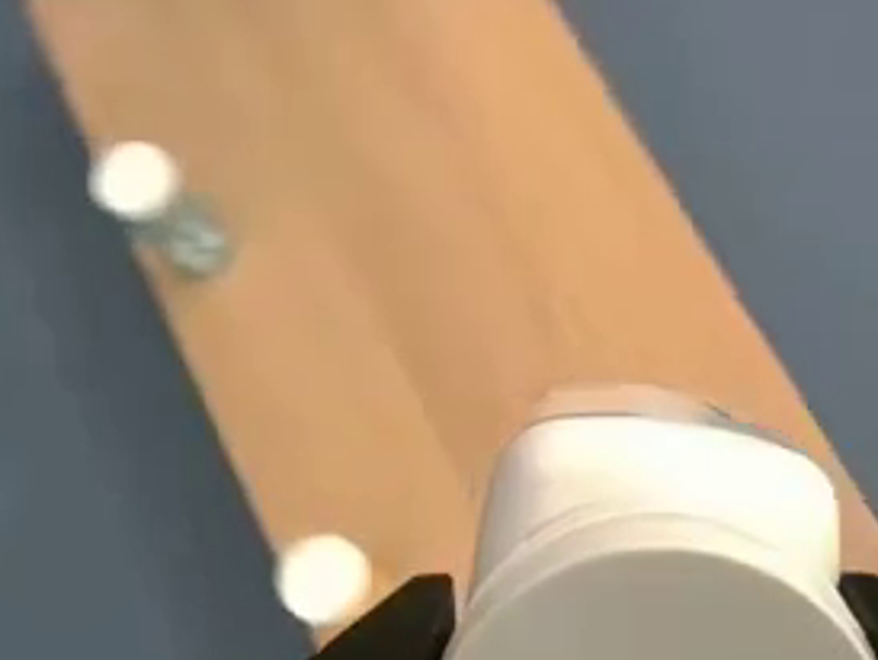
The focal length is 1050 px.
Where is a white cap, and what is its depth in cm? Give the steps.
Position in the image: (132, 184)
Endpoints: (91, 181), (177, 181)
Size in the image = 177 - 91 = 86 px
Real size: about 3.0 cm
Depth = focal length * real size / size in the image = 1050 * 3.0 / 86 = 36.6 cm
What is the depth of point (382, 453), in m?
0.392
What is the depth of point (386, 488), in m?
0.388
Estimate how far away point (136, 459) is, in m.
0.443
